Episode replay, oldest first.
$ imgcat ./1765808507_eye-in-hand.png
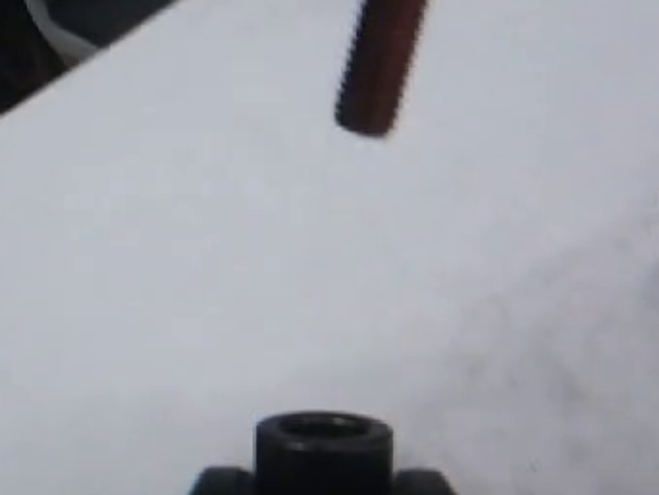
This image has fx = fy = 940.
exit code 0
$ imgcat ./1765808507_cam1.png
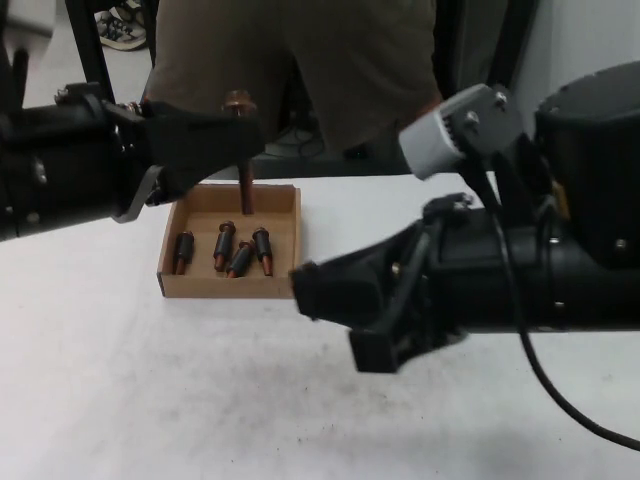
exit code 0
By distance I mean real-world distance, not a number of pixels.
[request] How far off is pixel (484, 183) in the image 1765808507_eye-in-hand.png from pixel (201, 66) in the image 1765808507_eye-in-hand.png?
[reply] 0.248 meters
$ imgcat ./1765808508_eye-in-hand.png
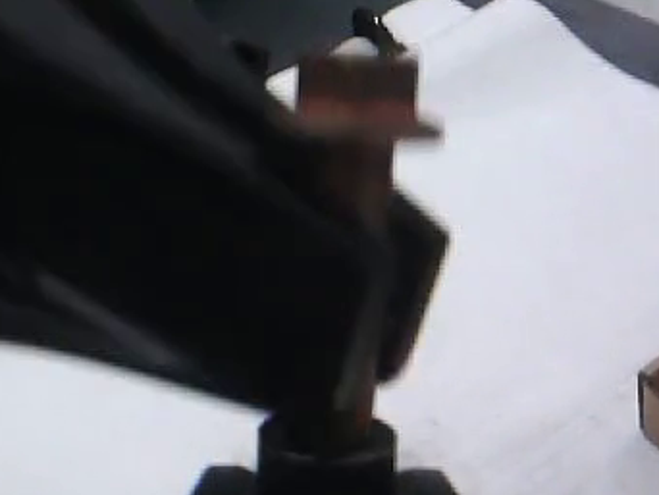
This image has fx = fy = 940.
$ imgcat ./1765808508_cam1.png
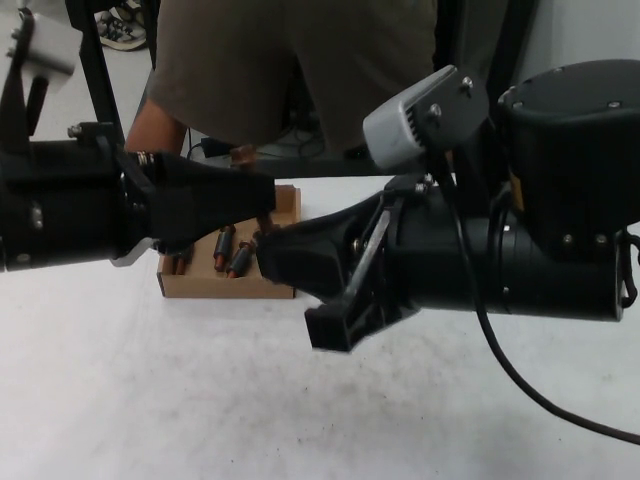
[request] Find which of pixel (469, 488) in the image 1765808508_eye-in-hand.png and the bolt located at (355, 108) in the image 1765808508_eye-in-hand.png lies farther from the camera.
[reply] Pixel (469, 488) in the image 1765808508_eye-in-hand.png
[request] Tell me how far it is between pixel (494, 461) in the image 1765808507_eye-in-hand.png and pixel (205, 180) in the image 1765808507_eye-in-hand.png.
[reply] 0.267 meters
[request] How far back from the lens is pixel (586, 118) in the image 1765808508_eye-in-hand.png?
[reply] 0.617 meters
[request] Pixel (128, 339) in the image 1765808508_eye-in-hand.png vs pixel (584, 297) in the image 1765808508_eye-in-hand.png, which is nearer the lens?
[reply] Pixel (128, 339) in the image 1765808508_eye-in-hand.png
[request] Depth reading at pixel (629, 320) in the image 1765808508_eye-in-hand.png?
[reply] 0.481 meters
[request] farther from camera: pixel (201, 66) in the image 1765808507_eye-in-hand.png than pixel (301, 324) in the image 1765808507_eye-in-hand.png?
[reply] Yes
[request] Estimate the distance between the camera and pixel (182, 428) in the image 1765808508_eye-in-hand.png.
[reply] 0.494 meters
